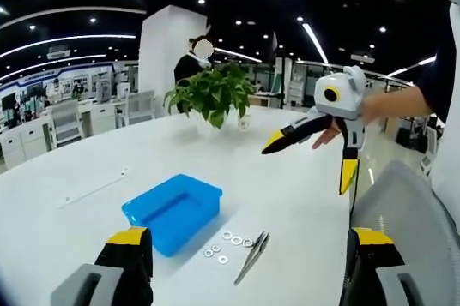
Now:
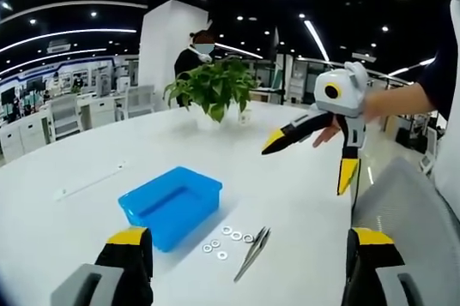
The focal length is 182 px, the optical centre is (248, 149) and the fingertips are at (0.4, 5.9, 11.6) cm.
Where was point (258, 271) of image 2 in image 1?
[259, 275]
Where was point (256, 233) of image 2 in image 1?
[255, 238]
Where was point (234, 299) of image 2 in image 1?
[235, 303]
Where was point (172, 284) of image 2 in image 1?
[175, 287]
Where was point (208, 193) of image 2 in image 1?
[209, 199]
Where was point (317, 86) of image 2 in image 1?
[317, 89]
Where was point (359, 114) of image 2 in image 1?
[357, 116]
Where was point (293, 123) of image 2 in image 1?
[292, 125]
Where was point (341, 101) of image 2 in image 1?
[340, 104]
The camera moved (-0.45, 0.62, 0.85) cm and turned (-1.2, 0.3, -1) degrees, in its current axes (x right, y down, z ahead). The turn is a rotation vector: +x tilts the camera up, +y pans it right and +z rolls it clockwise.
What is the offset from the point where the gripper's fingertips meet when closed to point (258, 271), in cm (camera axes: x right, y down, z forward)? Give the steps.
In image 1: (259, 275)
Lens distortion: too large to triangulate
Depth ≈ 21.6 cm
Right of the camera ≈ 1.5 cm
Down from the camera ≈ 17.3 cm
Offset = (right, down, depth) − fingertips = (1.5, 17.3, 21.6) − (0.4, 5.9, 11.6) = (1.1, 11.4, 10.0) cm
If I closed now, would that point be between the fingertips? no
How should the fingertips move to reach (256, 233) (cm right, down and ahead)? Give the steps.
In image 1: (255, 238)
Lens distortion: small
Without the rotation = (255, 238) rotated by (1.2, -0.3, 1) degrees = (252, 233)
Disparity in x = 252 − 256 = -4 px, too small to triangulate
Depth ≈ 28.8 cm
Right of the camera ≈ 1.3 cm
Down from the camera ≈ 14.4 cm
Offset = (right, down, depth) − fingertips = (1.3, 14.4, 28.8) − (0.4, 5.9, 11.6) = (0.9, 8.5, 17.2) cm
If I closed now, would that point be between the fingertips? no
